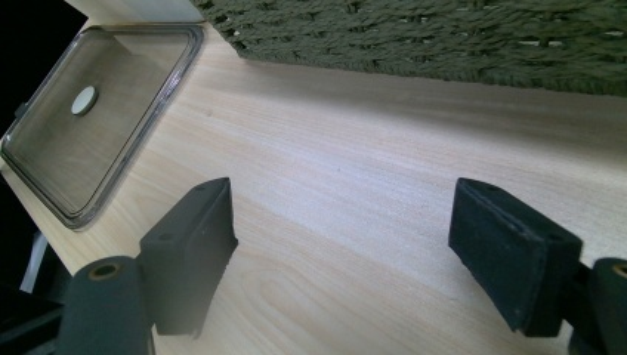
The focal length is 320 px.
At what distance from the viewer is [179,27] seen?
0.308 m

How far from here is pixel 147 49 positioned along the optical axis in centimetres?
32.7

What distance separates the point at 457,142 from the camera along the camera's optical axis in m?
0.137

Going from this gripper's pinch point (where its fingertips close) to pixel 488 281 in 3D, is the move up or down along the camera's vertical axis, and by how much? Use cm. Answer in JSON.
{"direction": "down", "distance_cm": 2.0}

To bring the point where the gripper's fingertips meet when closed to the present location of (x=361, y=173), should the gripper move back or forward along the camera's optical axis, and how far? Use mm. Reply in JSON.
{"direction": "forward", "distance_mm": 41}

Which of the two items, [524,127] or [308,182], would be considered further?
[308,182]

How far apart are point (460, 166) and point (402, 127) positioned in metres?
0.033

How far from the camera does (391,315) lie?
0.123m

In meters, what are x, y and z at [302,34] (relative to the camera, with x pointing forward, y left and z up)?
(0.175, 0.006, 0.077)

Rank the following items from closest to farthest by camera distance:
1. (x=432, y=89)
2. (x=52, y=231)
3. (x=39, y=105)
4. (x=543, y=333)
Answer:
1. (x=543, y=333)
2. (x=432, y=89)
3. (x=52, y=231)
4. (x=39, y=105)

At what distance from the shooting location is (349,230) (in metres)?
0.145

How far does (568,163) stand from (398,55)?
0.082 m

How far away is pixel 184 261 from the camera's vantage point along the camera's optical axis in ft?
0.218

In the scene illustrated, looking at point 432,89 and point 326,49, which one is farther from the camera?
point 326,49

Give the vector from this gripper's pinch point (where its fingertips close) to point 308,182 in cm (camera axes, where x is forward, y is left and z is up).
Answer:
(5.4, 1.1, 0.3)

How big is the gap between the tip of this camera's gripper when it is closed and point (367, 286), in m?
0.045

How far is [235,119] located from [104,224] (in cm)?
13.2

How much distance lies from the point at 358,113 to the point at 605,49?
3.79 inches

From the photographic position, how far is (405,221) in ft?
0.442

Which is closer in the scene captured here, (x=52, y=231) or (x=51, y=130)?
(x=52, y=231)

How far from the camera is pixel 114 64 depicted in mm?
354

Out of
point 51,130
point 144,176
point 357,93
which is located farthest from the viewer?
point 51,130

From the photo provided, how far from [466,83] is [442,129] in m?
0.024

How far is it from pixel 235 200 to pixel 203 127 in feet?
0.241

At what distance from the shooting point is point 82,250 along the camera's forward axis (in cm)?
24.0

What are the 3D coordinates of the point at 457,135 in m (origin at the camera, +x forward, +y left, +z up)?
(0.138, -0.062, 0.018)

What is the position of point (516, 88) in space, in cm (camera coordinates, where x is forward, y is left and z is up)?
(13.3, -8.5, 3.7)
